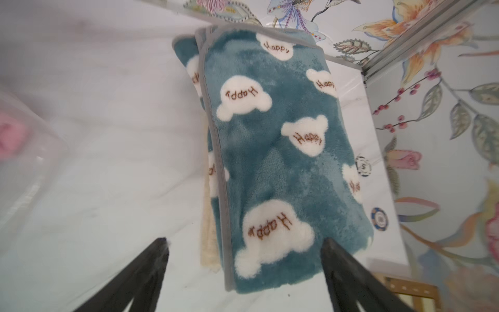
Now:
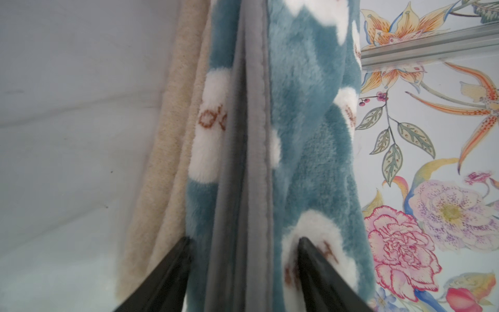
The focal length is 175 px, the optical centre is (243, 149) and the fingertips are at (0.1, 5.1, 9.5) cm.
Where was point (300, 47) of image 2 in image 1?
[236, 129]
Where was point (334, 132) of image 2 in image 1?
[282, 153]
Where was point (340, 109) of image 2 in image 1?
[288, 137]
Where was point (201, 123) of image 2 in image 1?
[209, 174]
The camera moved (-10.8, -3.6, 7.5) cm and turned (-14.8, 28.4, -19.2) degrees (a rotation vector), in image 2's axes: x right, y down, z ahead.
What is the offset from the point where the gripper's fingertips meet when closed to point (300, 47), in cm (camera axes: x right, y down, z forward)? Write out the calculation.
In image 1: (236, 129)
Lens distortion: small
Corrected for the turn = (236, 129) rotated by (14.8, -28.4, 19.2) degrees = (155, 55)
Parallax in x = 155 − 300 = -145 px
Pixels from centre = 155 − 243 = -88 px
Depth = (focal length × move right − pixels from centre × move ahead) / parallax = (175 × (-10.8) − (-88) × 7.5) / (-145) = (-1890 − (-660)) / (-145) = -1230 / (-145) = 8.5 cm
Right of the camera ≈ 2.7 cm
Down from the camera ≈ -4.6 cm
From the fingertips = (right, down, depth) − fingertips = (2.7, -4.6, 8.5) − (0.1, 5.1, 9.5) = (2.6, -9.7, -1.0) cm
Would the fingertips close on that exact spot? no
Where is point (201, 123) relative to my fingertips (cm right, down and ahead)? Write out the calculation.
In image 1: (209, 174)
Lens distortion: small
Corrected for the turn = (209, 174) rotated by (14.8, -28.4, 19.2) degrees = (100, 95)
Parallax in x = 100 − 201 = -101 px
Pixels from centre = 100 − 243 = -143 px
Depth = (focal length × move right − pixels from centre × move ahead) / parallax = (175 × (-10.8) − (-143) × 7.5) / (-101) = (-1890 − (-1072.5)) / (-101) = -817.5 / (-101) = 8.1 cm
Right of the camera = (x − centre x) × depth / focal length = (201 − 243) × 8.1 / 175 = -1.9 cm
Down from the camera = (y − centre y) × depth / focal length = (123 − 149) × 8.1 / 175 = -1.2 cm
From the fingertips = (right, down, depth) − fingertips = (-1.9, -1.2, 8.1) − (0.1, 5.1, 9.5) = (-2.0, -6.3, -1.4) cm
Would the fingertips close on that exact spot? no
